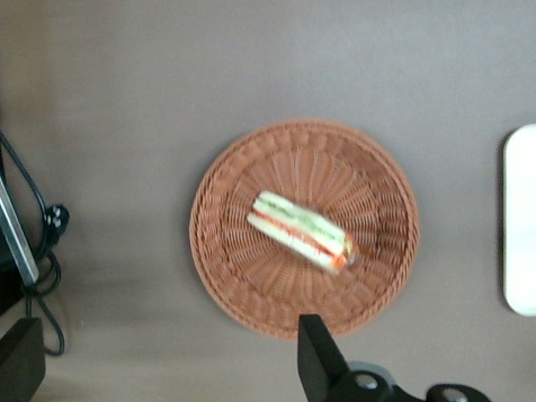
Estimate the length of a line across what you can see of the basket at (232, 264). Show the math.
Physical span ≈ 29.6 cm
Opposite edges: (189, 237), (418, 220)
Span in pixels = sqrt((418 - 189)^2 + (237 - 220)^2) = 230 px
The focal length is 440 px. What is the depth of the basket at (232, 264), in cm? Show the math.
Distance from the camera = focal length * physical span / span in pixels = 440 * 29.6 / 230 = 56.6 cm
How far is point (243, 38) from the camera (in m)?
0.587
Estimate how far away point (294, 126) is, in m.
0.547
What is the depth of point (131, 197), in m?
0.621
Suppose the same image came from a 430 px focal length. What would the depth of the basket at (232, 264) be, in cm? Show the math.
Distance from the camera = focal length * physical span / span in pixels = 430 * 29.6 / 230 = 55.3 cm
